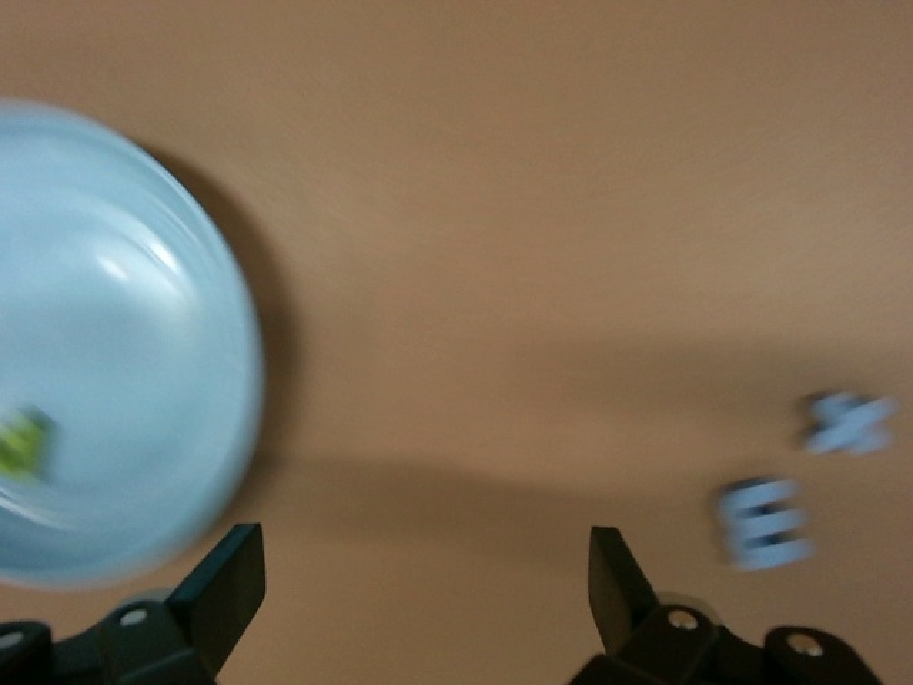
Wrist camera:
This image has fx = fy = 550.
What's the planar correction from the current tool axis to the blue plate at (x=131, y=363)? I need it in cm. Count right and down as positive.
(-13.7, -4.8)
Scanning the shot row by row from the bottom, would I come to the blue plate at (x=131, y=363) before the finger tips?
no
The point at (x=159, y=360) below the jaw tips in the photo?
no
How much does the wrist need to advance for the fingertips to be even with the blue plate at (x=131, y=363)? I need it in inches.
3.4
